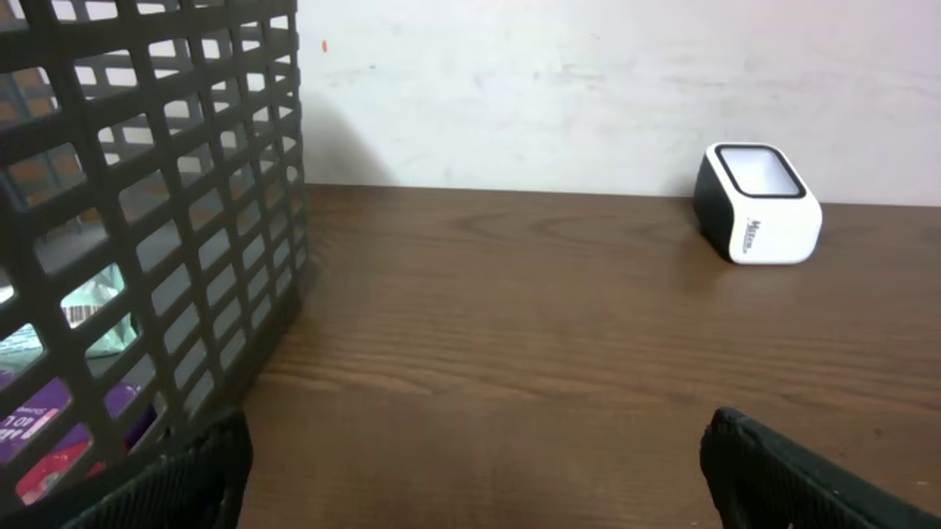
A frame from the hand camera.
Query: How far in the gripper's pointing direction does the tall grey plastic basket at pixel (152,171) lie beyond the fingertips?
Result: Estimated 11.6 cm.
Query: so is the tall grey plastic basket at pixel (152,171) left of the tool tip or what
True or false?
Result: True.
